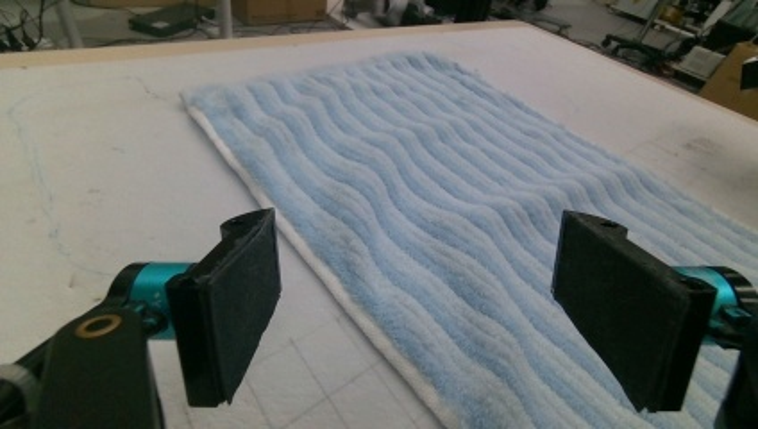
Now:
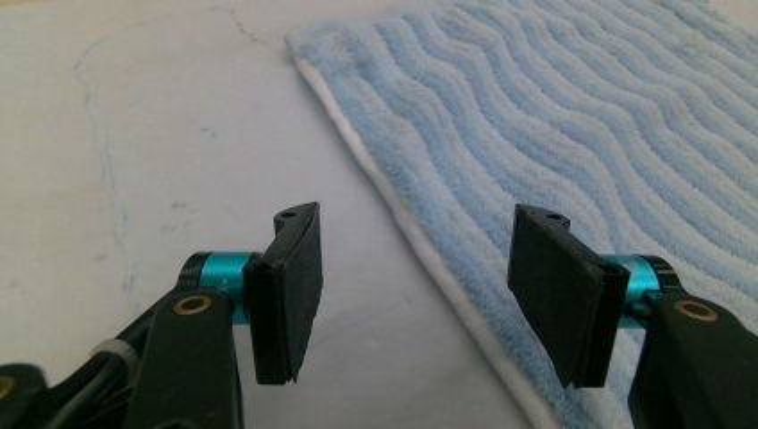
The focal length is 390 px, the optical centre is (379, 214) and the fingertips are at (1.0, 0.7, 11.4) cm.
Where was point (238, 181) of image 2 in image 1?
[140, 177]
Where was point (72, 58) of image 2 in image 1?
[6, 106]
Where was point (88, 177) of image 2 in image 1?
[20, 176]
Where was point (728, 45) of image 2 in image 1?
[491, 100]
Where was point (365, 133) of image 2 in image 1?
[233, 146]
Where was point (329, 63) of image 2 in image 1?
[211, 108]
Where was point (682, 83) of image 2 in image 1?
[454, 118]
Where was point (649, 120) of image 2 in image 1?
[428, 137]
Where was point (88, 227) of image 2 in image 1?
[20, 205]
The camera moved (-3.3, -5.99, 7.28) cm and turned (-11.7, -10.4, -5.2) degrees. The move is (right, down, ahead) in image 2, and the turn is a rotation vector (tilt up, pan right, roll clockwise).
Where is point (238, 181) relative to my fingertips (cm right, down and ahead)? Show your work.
Same point in image 1: (140, 177)
Lens distortion: small
Corrected for the turn = (140, 177) rotated by (11.7, 10.4, 5.2) degrees = (228, 83)
Parallax in y = 83 − 181 = -98 px
Pixels from centre = 83 − 214 = -131 px
Depth = (focal length × move down − pixels from centre × move ahead) ÷ parallax = (390 × (-5.99) − (-131) × 7.28) ÷ (-98) = (-2336.1 − (-953.68)) ÷ (-98) = -1382.42 ÷ (-98) = 14.1 cm
Right of the camera = (x − centre x) × depth ÷ focal length = (238 − 379) × 14.1 ÷ 390 = -5.1 cm
Down from the camera = (y − centre y) × depth ÷ focal length = (181 − 214) × 14.1 ÷ 390 = -1.2 cm
Offset = (right, down, depth) − fingertips = (-5.1, -1.2, 14.1) − (1.0, 0.7, 11.4) = (-6.1, -1.9, 2.7) cm
Between the fingers? no
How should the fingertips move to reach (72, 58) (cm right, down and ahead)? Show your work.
Same point in image 1: (6, 106)
Lens distortion: small
Corrected for the turn = (6, 106) rotated by (11.7, 10.4, 5.2) degrees = (113, 7)
Parallax in y = 7 − 58 = -51 px
Pixels from centre = 7 − 214 = -207 px
Depth = (focal length × move down − pixels from centre × move ahead) ÷ parallax = (390 × (-5.99) − (-207) × 7.28) ÷ (-51) = (-2336.1 − (-1506.96)) ÷ (-51) = -829.14 ÷ (-51) = 16.3 cm
Right of the camera ≈ -13.0 cm
Down from the camera ≈ -6.6 cm
Offset = (right, down, depth) − fingertips = (-13.0, -6.6, 16.3) − (1.0, 0.7, 11.4) = (-14.0, -7.3, 4.9) cm
Between the fingers? no
